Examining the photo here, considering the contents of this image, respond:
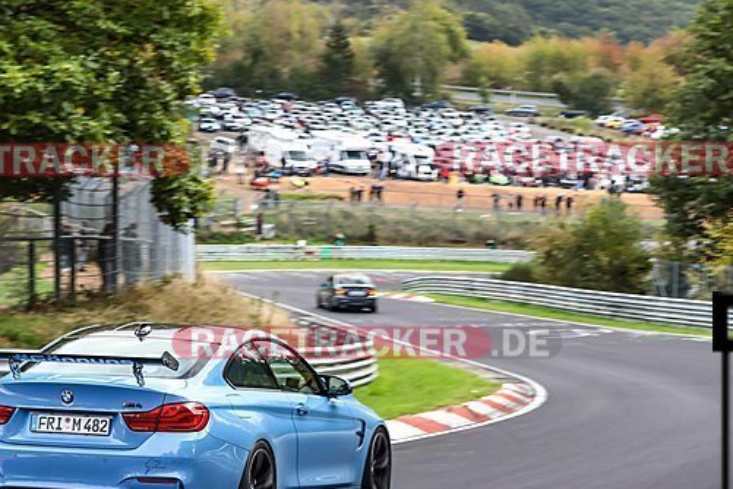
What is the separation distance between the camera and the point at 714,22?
48302 mm

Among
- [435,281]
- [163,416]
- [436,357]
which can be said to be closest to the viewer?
[163,416]

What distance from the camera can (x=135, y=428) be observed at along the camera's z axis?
28.9ft

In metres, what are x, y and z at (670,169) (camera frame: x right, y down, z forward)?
(9.48, -2.35, 48.72)

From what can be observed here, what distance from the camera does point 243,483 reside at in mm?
9130

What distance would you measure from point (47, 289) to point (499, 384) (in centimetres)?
766

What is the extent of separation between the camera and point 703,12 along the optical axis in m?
49.1

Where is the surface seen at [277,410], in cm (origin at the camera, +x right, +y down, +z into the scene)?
(-56, 105, 990)

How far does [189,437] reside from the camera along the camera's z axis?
8807 mm

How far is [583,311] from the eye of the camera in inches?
1870

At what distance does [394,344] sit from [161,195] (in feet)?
38.4

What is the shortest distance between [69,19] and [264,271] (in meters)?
44.7

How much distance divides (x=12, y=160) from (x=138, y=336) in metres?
13.9

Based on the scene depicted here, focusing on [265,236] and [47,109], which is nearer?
[47,109]

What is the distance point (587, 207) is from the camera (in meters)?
51.8

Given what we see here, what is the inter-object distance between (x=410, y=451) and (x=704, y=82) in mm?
33738

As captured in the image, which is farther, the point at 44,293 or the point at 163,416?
the point at 44,293

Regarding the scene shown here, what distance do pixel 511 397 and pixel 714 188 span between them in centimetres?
2558

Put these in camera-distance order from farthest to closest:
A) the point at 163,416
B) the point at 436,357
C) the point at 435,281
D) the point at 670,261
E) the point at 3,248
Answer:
the point at 435,281 > the point at 670,261 > the point at 436,357 > the point at 3,248 > the point at 163,416

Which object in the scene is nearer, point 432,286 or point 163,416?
point 163,416

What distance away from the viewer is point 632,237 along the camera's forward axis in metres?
49.7

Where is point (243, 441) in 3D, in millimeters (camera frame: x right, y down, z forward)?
(-722, 1156, 9225)

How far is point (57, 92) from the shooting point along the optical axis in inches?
878
